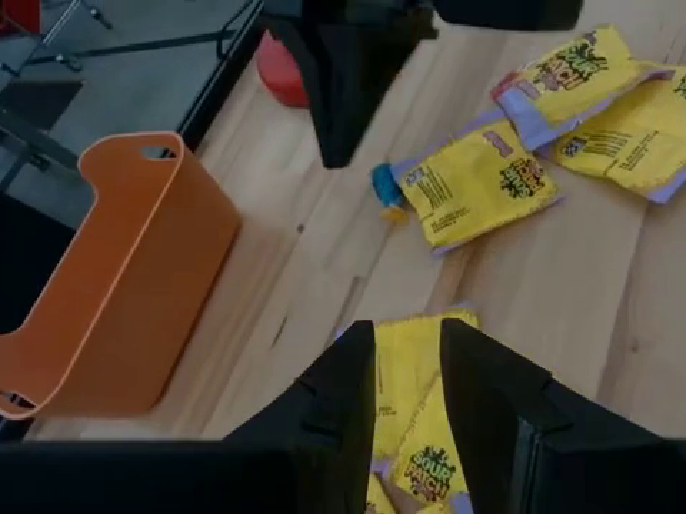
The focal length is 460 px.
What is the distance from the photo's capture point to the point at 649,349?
197 mm

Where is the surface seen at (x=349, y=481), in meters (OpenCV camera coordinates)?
(0.001, 0.031, 0.064)

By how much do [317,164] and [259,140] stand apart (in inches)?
3.25

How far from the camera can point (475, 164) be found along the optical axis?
27.0 cm

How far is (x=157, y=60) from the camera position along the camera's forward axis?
2.705 meters

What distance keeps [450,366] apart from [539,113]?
0.724ft

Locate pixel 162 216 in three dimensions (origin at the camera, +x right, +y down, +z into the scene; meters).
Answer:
(-0.115, -0.026, 0.299)

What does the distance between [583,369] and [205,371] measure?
0.235 metres

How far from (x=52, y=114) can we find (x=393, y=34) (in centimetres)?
362.5

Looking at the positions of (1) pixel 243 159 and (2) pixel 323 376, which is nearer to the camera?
(2) pixel 323 376

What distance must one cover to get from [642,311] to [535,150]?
0.366ft

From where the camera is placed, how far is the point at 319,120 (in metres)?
0.232

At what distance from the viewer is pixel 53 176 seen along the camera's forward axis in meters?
2.692

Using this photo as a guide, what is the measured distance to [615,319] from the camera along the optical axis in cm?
20.9

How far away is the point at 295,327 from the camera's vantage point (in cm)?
29.9

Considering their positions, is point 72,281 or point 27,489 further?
point 72,281

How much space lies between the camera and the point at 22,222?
2071 mm

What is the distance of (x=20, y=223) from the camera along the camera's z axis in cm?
206.6

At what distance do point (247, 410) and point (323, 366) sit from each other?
228 mm

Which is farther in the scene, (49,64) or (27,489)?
(49,64)

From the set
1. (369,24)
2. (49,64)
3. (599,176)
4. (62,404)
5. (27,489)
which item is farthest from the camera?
(49,64)

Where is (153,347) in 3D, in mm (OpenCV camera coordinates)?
(-125, 60, 310)

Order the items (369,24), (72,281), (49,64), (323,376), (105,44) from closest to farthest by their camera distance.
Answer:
1. (323,376)
2. (369,24)
3. (72,281)
4. (105,44)
5. (49,64)
